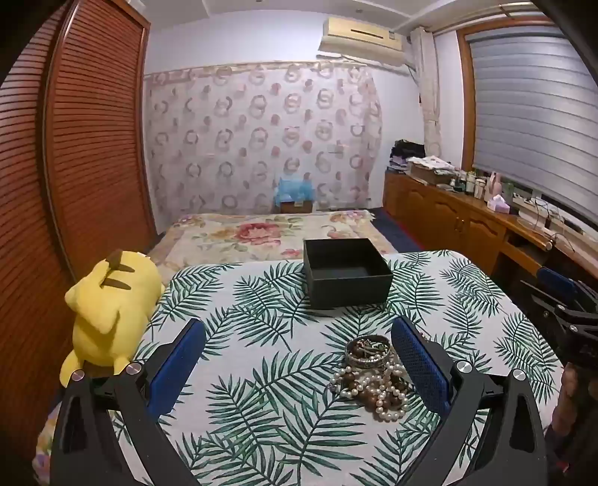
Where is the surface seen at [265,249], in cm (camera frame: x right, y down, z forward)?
(-16.3, -2.5, 112.0)

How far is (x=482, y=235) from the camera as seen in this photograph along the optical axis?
1.106 m

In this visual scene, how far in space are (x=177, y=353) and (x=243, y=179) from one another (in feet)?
7.103

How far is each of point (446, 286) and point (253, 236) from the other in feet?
3.436

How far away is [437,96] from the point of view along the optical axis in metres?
1.538

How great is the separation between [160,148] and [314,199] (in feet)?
5.331

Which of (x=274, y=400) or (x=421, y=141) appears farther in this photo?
(x=421, y=141)

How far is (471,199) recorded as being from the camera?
1.311 meters

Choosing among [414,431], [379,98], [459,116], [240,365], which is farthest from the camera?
[379,98]

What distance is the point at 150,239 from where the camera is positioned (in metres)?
1.160

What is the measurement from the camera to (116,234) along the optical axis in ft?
2.644

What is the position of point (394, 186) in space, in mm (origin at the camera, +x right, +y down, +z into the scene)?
(956, -683, 2095)

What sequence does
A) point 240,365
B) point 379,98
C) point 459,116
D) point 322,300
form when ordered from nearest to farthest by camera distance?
point 240,365 → point 322,300 → point 459,116 → point 379,98

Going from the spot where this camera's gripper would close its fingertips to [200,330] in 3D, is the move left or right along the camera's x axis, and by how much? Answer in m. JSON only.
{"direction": "left", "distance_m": 0.049}

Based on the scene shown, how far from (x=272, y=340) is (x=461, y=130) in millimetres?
2258

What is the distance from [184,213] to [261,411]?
226.6 cm

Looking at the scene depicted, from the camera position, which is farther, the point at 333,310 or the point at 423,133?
the point at 423,133

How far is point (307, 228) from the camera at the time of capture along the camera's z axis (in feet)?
4.426

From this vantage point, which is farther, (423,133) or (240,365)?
(423,133)

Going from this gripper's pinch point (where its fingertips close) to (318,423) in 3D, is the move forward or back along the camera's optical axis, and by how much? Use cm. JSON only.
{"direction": "forward", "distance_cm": 5.9}

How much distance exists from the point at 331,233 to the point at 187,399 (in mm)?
1181

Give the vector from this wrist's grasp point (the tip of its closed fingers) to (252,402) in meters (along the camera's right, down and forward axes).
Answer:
(-0.051, 0.127, 0.081)

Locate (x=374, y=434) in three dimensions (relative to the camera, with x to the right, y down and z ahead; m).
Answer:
(0.077, 0.183, 0.172)

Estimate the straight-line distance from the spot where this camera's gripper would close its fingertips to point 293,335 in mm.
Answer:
186

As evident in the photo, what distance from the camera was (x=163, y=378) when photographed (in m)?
0.064

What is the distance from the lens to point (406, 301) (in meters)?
0.355

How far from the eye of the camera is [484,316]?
30.0cm
